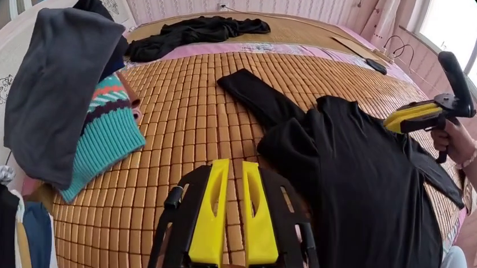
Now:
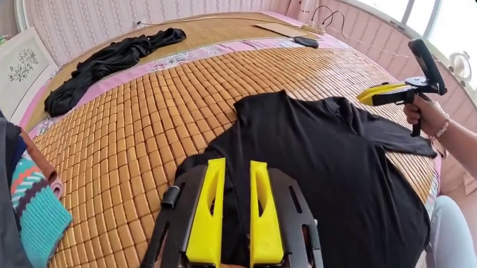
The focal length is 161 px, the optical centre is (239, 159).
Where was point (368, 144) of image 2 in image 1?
[413, 168]
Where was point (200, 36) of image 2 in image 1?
[283, 34]
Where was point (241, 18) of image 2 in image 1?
[320, 27]
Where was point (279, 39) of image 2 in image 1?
[353, 56]
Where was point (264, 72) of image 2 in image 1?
[339, 81]
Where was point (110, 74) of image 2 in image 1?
[198, 41]
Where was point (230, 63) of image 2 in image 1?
[310, 64]
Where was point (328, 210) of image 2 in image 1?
[374, 206]
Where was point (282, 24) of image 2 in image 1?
[357, 43]
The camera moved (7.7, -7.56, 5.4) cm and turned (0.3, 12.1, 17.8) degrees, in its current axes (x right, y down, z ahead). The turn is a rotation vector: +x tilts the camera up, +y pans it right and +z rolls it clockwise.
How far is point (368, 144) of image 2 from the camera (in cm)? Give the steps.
Same point in image 1: (413, 168)
Lens distortion: too large to triangulate
Depth by eye ≈ 34.6 cm
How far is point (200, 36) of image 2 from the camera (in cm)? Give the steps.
Same point in image 1: (283, 34)
Lens distortion: too large to triangulate
Depth by eye ≈ 70.7 cm
